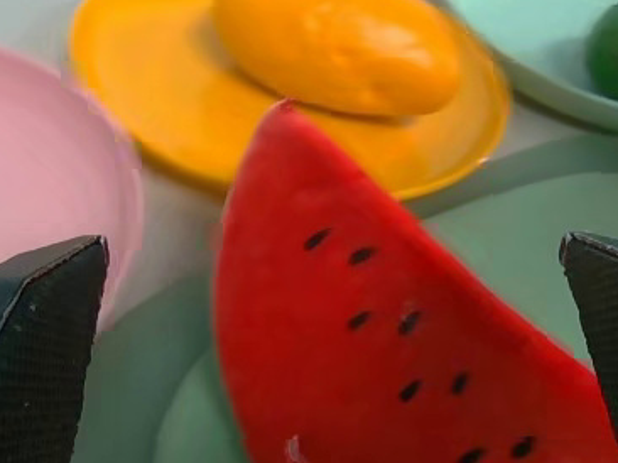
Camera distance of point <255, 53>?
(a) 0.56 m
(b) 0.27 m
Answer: b
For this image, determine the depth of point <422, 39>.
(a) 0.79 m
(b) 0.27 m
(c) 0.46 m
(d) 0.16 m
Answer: b
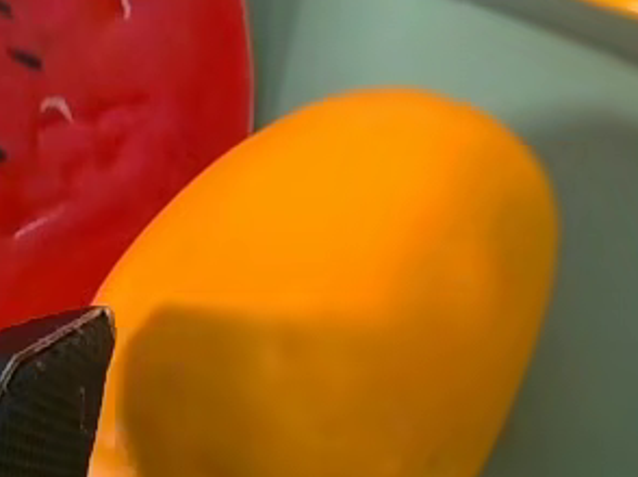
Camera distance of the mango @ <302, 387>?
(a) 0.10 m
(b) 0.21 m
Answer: a
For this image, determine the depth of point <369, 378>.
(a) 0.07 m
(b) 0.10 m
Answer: b
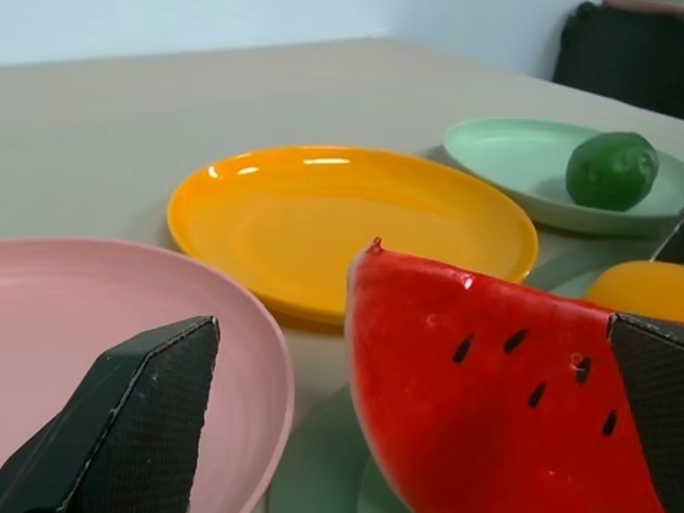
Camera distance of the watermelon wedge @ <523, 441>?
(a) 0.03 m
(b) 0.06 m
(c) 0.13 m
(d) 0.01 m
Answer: c
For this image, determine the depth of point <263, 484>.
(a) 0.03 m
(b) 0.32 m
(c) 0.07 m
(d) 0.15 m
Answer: d
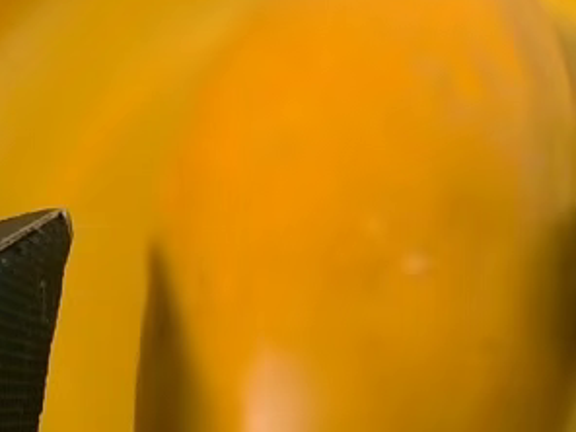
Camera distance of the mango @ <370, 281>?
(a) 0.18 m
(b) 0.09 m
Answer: b
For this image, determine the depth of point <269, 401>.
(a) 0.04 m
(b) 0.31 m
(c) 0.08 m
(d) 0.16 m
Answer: c
